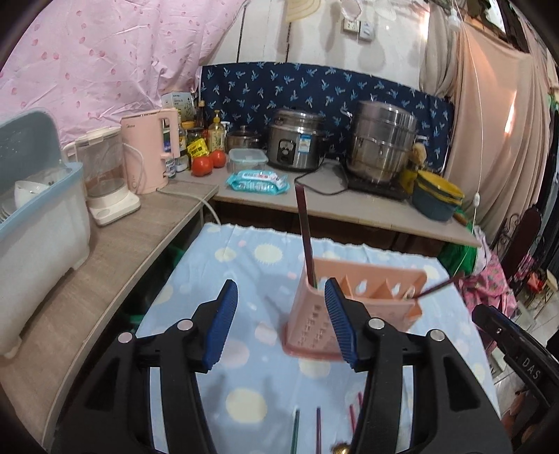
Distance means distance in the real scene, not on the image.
(1) What's the length of the vector from point <327, 117> to point <225, 197>?
Solution: 73.1 cm
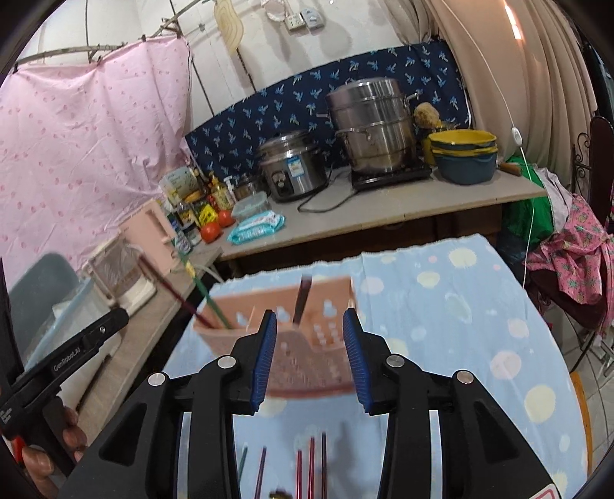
(2) What's the length of the vector from point <299, 394> to point <245, 129>?
Solution: 117.0 cm
